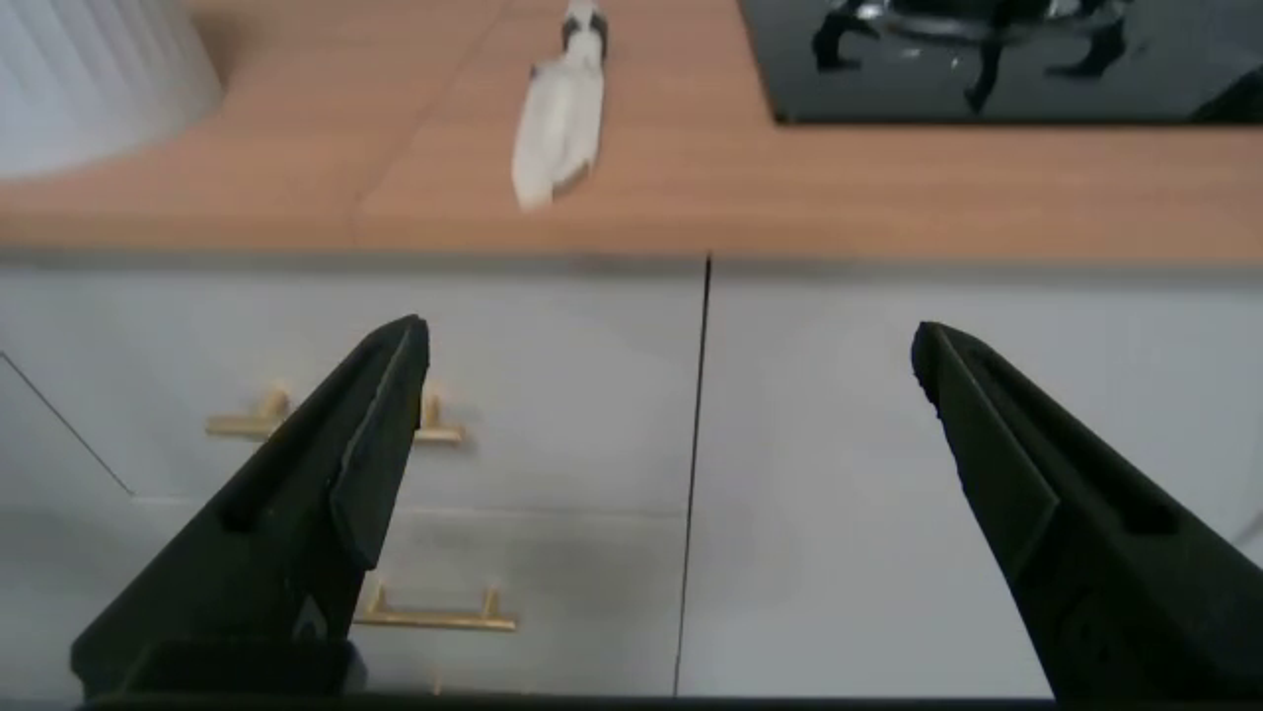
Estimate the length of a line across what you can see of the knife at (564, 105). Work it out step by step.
True size ≈ 4.0 cm
Opposite edges: (525, 99), (601, 111)
Apparent size = √((601 - 525)² + (111 - 99)²) = 77 px
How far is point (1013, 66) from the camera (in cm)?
35.9
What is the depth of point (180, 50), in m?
0.348
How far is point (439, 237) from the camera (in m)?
0.277
